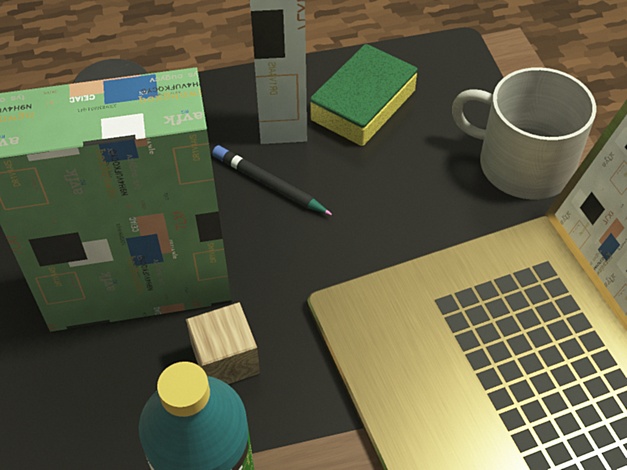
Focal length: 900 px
### Give me the range from the camera to the marker near (268, 179).
a. 85.3 centimeters
b. 23.0 centimeters
c. 44.3 centimeters
d. 164.3 centimeters
a. 85.3 centimeters

### What's the range from the camera to the sponge near (363, 94)?
a. 142.6 centimeters
b. 89.2 centimeters
b. 89.2 centimeters

### Length of the straight line joining the sponge near (363, 94) and the point at (331, 45)?
a. 233.8 centimeters
b. 129.3 centimeters
b. 129.3 centimeters

### What's the z-distance of the block near (224, 344) from the camera?
a. 123.5 centimeters
b. 40.4 centimeters
c. 70.6 centimeters
c. 70.6 centimeters

